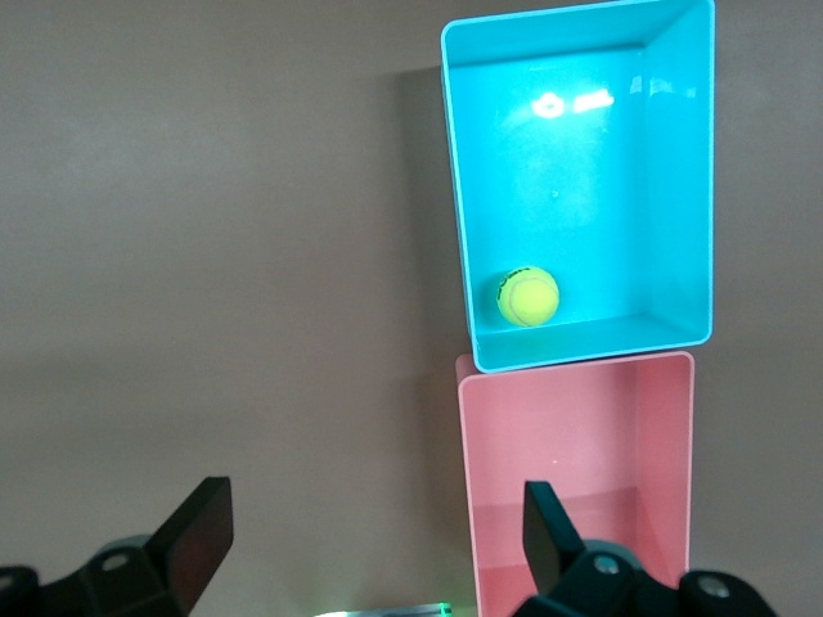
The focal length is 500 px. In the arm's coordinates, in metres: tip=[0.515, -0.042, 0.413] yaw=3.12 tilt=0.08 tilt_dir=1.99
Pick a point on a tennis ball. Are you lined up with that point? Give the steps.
Tennis ball: at (527, 292)
Spot straight below the gripper: (389, 296)
Error right in the image ≈ 0.143 m
Error up in the image ≈ 0.011 m
Image right, in the arm's axes = (cos(yaw), sin(yaw)) = (cos(3.12), sin(3.12)) = (-1.000, 0.022)
Image up, in the arm's axes = (-sin(yaw), cos(yaw)) = (-0.022, -1.000)
Move = error right × image right + error up × image up = 0.143 × (-1.000, 0.022) + 0.011 × (-0.022, -1.000) = (-0.143, -0.008) m
New position = tip + move = (0.515, -0.042) + (-0.143, -0.008) = (0.372, -0.050) m
Distance to move = √((-0.143)² + (-0.008)²) = 0.143 m
Lined up (within 0.02 m)? 0.143 ≥ 0.02, so no
